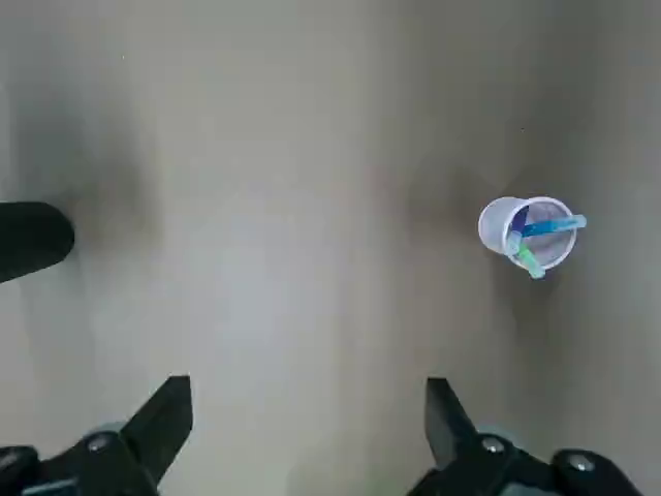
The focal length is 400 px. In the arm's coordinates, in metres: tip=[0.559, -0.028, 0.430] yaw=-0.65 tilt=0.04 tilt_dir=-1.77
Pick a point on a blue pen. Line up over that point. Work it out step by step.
Blue pen: at (572, 222)
Going straight down, the gripper lands at: (326, 241)
Error right in the picture ≈ 0.299 m
Error up in the picture ≈ 0.034 m
Picture right, in the arm's axes = (cos(yaw), sin(yaw)) = (cos(-0.65), sin(-0.65)) = (0.796, -0.605)
Picture up, in the arm's axes = (-sin(yaw), cos(yaw)) = (0.605, 0.796)
Move = error right * picture right + error up * picture up = 0.299 * (0.796, -0.605) + 0.034 * (0.605, 0.796) = (0.259, -0.154) m
New position = tip + move = (0.559, -0.028) + (0.259, -0.154) = (0.818, -0.182) m
Length of the move = sqrt(0.259^2 + (-0.154)^2) = 0.301 m
Lined up before the move (within 0.02 m)? 0.301 >= 0.02, so no
